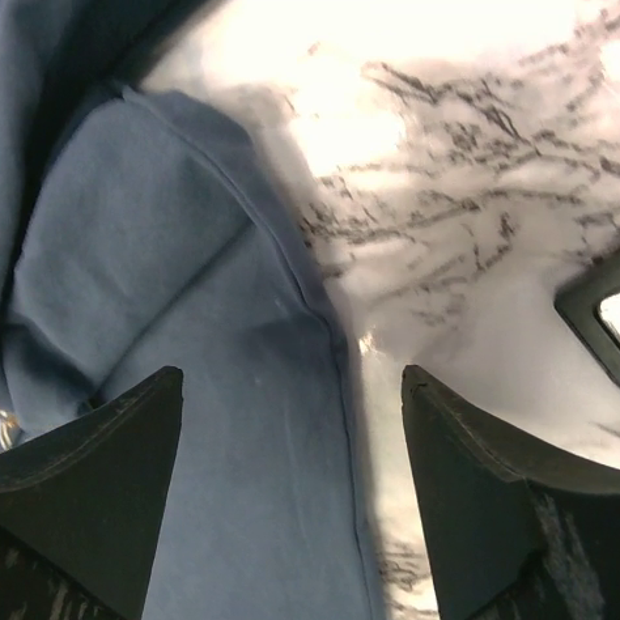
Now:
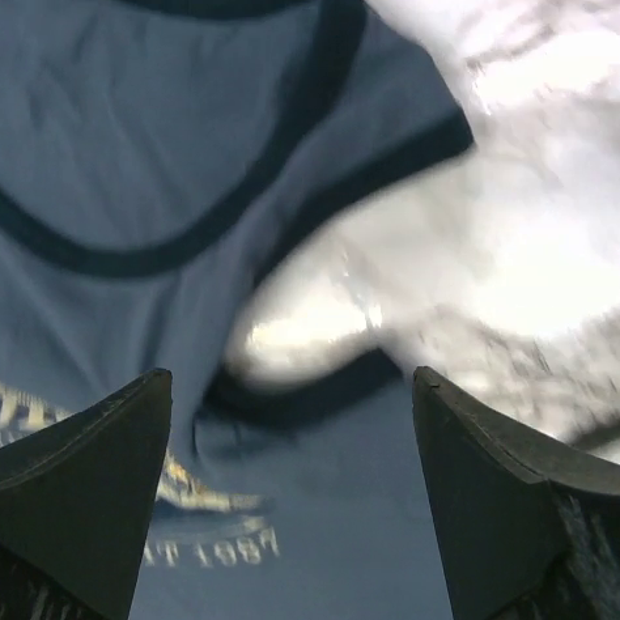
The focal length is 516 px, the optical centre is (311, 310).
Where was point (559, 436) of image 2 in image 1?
[554, 267]
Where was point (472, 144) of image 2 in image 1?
out of view
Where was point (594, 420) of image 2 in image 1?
[618, 224]
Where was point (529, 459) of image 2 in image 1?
on the gripper
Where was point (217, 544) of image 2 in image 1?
hidden
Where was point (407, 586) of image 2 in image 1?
[336, 565]
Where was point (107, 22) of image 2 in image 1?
out of view
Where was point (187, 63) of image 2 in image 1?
out of view
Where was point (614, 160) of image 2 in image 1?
out of view
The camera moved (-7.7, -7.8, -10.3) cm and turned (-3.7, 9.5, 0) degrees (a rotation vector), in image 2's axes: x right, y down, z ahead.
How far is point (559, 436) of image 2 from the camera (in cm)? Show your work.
Same point in image 1: (554, 267)
Lens distortion: small
Without the rotation = (554, 267) rotated by (3.7, -9.5, 0) degrees = (458, 237)
Disparity in y = 237 - 436 = -199 px
Pixels from centre = 237 - 310 = -73 px
Depth = (focal length · move down - pixels from centre · move ahead) / disparity = (516 · (-7.8) - (-73) · (-10.3)) / (-199) = (-4024.8 - 751.9) / (-199) = -4776.7 / (-199) = 24.0 cm
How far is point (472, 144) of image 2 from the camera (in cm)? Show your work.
Same point in image 1: out of view, so can't triangulate
Estimated depth ≈ 19.6 cm
